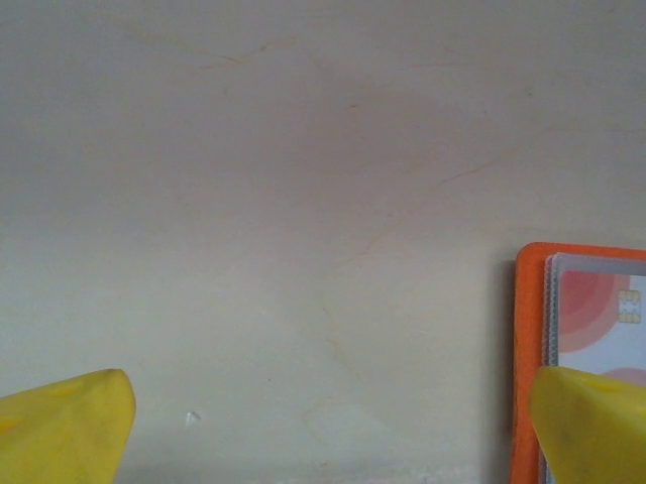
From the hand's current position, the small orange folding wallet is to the right.
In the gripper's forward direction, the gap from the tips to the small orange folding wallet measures 4.9 centimeters.
